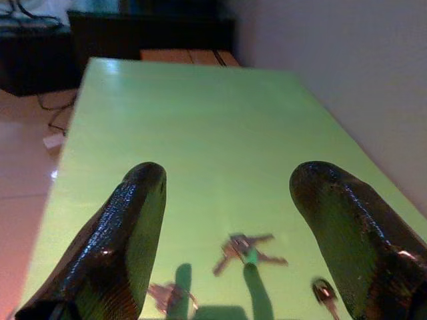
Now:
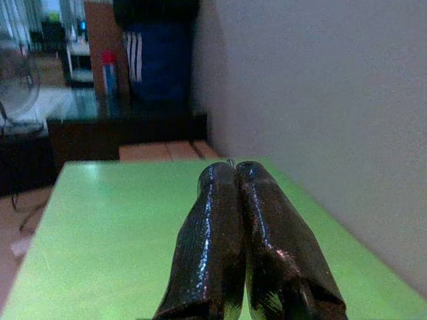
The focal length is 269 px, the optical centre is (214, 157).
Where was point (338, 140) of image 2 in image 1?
[375, 52]
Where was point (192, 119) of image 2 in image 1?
[218, 24]
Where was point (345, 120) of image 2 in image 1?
[390, 29]
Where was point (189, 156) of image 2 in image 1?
[212, 63]
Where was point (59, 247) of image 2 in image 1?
[94, 131]
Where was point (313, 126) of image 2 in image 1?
[351, 36]
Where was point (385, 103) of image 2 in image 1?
out of view
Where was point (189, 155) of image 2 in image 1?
[211, 61]
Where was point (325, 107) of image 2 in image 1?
[370, 13]
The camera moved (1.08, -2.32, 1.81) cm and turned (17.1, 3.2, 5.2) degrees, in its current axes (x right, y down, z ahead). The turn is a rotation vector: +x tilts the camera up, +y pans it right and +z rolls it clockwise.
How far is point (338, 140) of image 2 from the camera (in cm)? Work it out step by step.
In image 1: (375, 52)
Lens distortion: small
With the camera's turn undone = (375, 52) rotated by (-17.1, -3.2, -5.2) degrees = (339, 127)
Shift in y = 127 − 140 = -13 px
Pixels from centre = 127 − 157 = -30 px
Depth = (focal length × move down − pixels from centre × move ahead) / shift = (269 × (-2.32) − (-30) × 1.81) / (-13) = (-624.08 − (-54.3)) / (-13) = -569.78 / (-13) = 43.8 cm
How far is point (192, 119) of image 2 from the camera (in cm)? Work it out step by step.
In image 1: (218, 24)
Lens distortion: small
With the camera's turn undone = (218, 24) rotated by (-17.1, -3.2, -5.2) degrees = (196, 114)
Shift in y = 114 − 119 = -5 px, too small to triangulate
Depth ≈ 94.3 cm
